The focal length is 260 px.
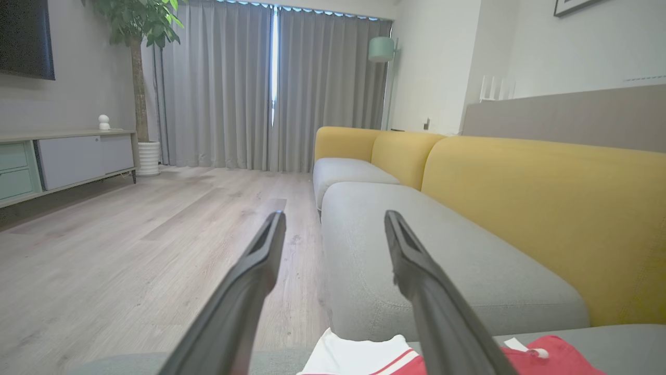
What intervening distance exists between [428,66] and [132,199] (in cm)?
270.8

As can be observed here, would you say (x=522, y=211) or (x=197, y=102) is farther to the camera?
(x=197, y=102)

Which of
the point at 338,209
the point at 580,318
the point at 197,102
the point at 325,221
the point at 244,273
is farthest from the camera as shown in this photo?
the point at 197,102

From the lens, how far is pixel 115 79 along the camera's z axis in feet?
8.017

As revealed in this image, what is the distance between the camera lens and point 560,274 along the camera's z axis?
678 millimetres

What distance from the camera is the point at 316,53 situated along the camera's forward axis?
326.0 centimetres

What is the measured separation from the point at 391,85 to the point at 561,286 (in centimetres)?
311.8

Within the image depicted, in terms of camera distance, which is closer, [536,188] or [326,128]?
[536,188]

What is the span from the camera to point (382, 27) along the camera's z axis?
3267 mm

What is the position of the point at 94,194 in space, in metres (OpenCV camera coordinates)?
(-1.922, -0.031, 1.989)

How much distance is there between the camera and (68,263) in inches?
42.50

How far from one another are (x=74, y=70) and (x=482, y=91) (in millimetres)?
3124

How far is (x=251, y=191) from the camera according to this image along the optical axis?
2.429m

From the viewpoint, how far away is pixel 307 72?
330.7cm

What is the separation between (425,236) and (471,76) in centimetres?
141.5

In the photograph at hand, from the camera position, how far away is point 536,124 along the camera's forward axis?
1159 millimetres

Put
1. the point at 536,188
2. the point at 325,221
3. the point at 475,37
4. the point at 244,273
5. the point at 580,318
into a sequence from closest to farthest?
the point at 244,273
the point at 580,318
the point at 536,188
the point at 325,221
the point at 475,37

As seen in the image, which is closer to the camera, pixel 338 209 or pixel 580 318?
pixel 580 318

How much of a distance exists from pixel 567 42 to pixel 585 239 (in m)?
1.236

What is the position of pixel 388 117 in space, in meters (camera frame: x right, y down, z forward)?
(0.717, -1.030, 3.232)

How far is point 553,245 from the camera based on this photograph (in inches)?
27.84

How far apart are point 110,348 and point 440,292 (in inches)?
40.40

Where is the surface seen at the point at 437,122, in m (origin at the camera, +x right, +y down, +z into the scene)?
(0.842, -0.606, 2.023)
